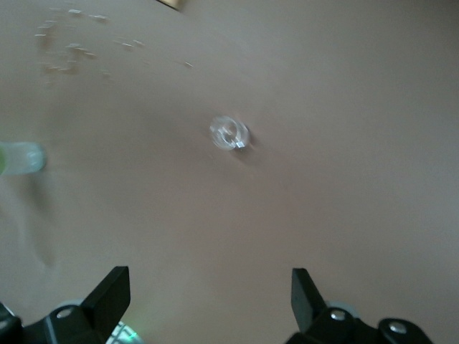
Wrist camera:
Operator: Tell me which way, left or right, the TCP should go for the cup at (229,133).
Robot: right
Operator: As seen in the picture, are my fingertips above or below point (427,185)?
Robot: below
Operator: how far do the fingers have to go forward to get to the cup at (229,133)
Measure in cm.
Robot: 33.9 centimeters
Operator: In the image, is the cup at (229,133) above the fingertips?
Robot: yes
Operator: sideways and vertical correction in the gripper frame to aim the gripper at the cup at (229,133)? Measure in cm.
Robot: 1.1 centimeters right, 9.1 centimeters up
